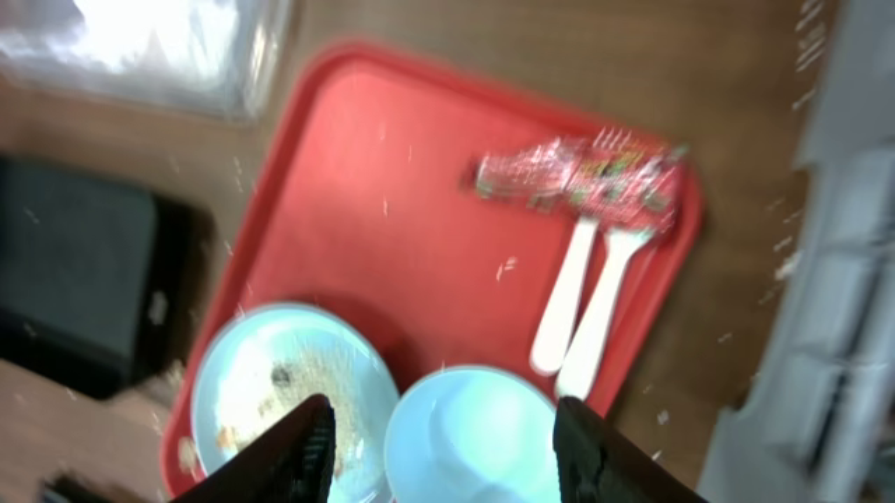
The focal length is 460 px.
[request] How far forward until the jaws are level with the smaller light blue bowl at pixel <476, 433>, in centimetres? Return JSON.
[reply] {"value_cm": 16.1}
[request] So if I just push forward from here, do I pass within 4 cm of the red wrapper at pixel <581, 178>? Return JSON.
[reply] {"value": false}
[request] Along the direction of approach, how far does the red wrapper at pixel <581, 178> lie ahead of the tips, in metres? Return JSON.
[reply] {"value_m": 0.211}
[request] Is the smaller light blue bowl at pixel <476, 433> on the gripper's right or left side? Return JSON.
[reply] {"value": "right"}
